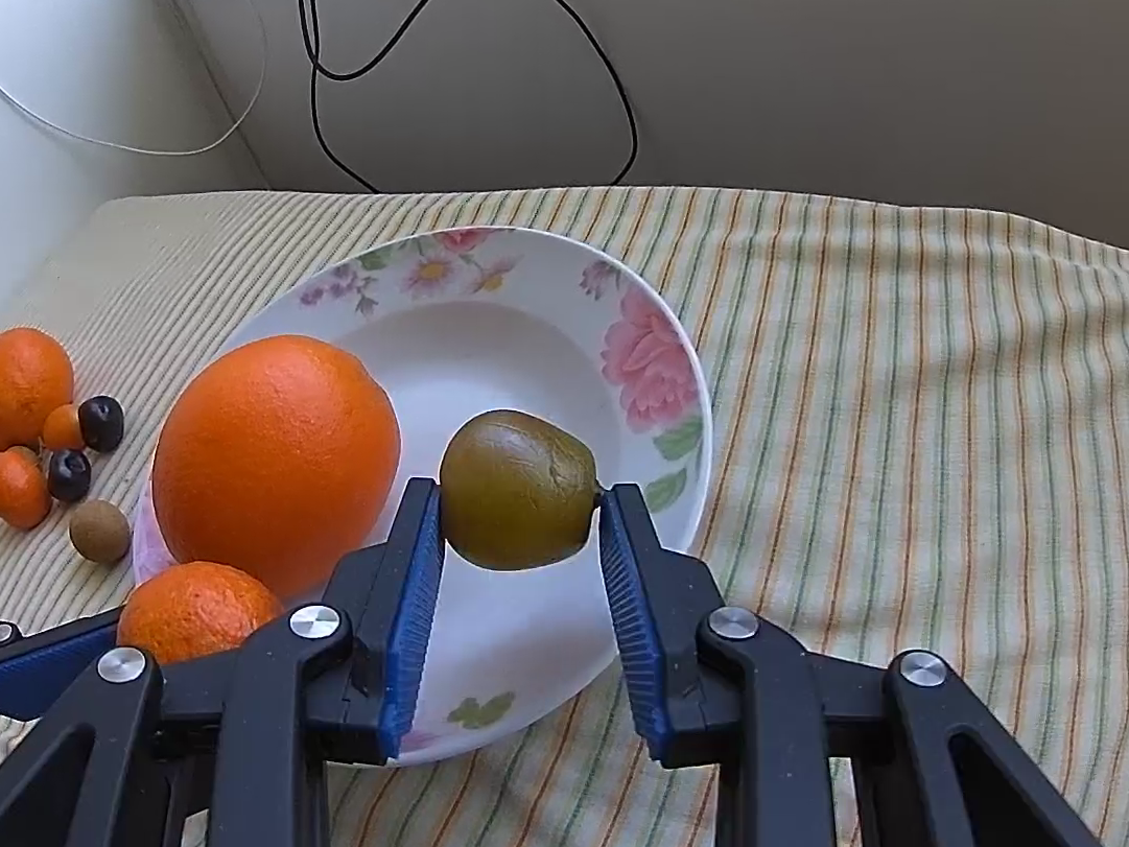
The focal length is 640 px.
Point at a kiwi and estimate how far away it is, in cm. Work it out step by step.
Position in the image: (520, 487)
Edges: (440, 490), (597, 490)
Size in pixels = 597 − 440 = 157 px
True size ≈ 2.9 cm
Distance = focal length × true size ÷ size in pixels = 640 × 2.9 ÷ 157 = 11.8 cm
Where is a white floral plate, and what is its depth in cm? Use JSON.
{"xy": [462, 322], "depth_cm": 22.1}
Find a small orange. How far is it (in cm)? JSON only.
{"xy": [201, 609], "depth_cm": 10.4}
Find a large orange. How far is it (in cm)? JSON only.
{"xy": [16, 382], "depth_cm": 25.3}
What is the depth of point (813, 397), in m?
0.180
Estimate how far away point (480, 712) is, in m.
0.118
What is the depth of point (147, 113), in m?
0.527
